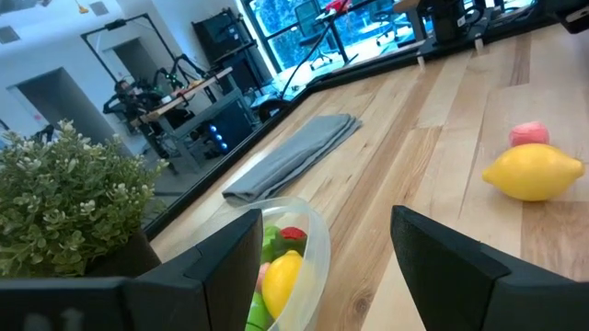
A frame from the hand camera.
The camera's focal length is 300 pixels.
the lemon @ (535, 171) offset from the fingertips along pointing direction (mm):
109
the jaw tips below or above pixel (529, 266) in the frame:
above
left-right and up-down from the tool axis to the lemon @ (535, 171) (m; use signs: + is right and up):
[0.166, -0.022]
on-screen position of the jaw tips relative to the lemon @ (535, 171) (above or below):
below
